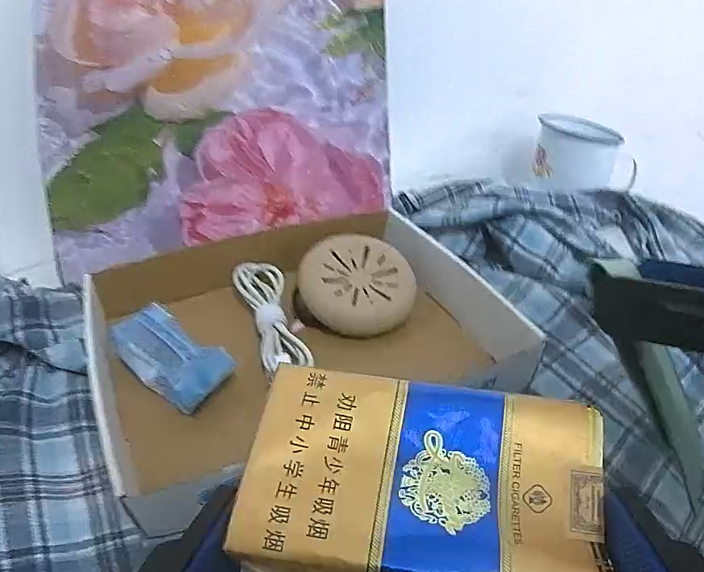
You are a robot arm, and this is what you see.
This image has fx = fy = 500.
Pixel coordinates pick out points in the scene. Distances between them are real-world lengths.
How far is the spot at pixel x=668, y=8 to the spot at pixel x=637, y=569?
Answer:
86.2 cm
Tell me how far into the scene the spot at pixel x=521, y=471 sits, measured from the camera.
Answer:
10.3 cm
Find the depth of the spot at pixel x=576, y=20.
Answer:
55.7 cm
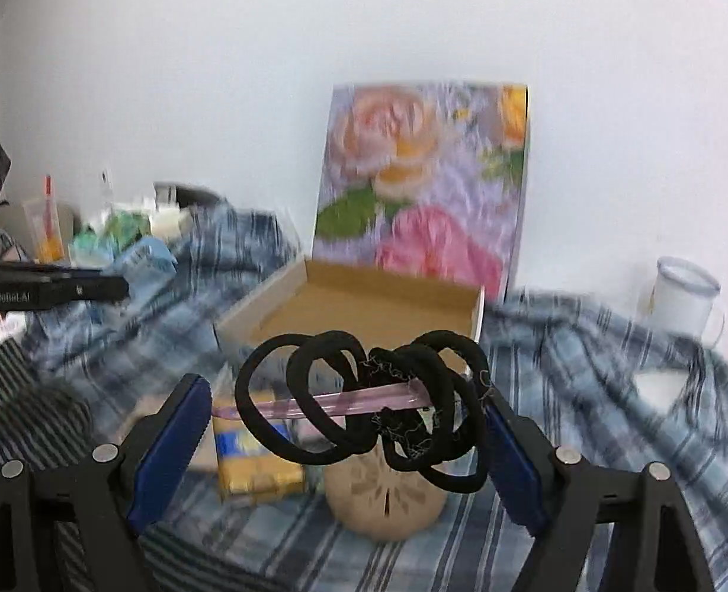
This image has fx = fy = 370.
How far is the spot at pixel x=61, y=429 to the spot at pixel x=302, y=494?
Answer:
19.8 cm
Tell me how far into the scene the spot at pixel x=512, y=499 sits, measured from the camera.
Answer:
7.6 cm
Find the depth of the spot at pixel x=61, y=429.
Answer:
19.9 cm
